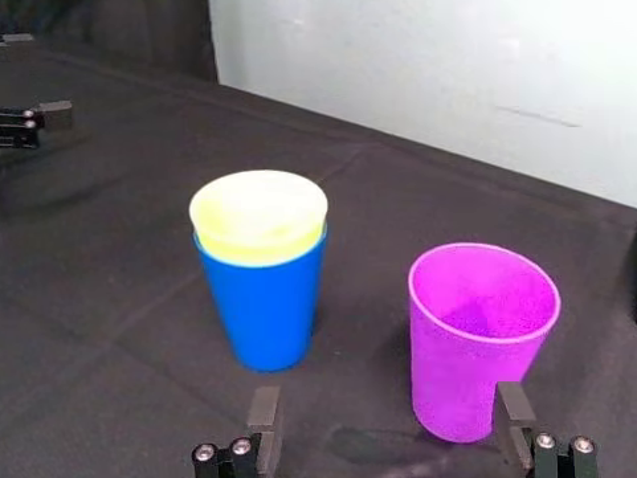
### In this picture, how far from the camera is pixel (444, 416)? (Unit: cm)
That's 23.5 centimeters.

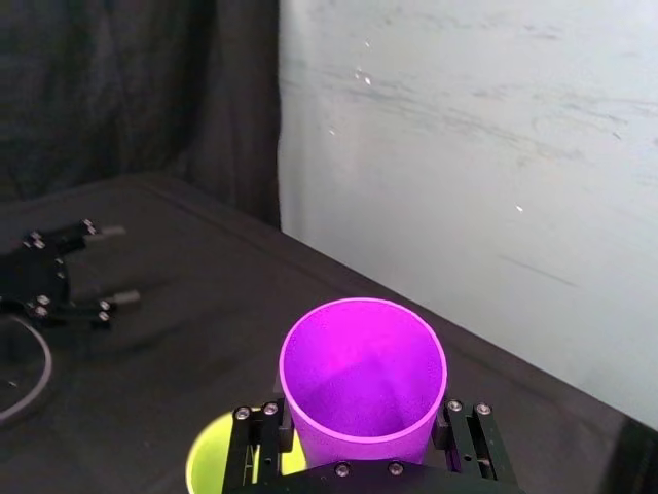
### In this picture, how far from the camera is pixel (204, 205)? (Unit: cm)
That's 68.4 centimeters.

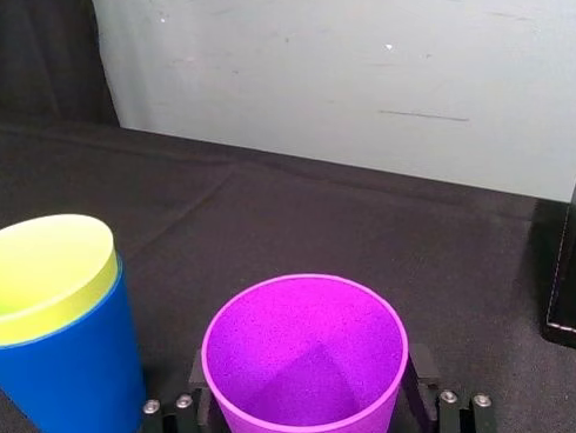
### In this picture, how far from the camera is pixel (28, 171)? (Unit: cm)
That's 46.8 centimeters.

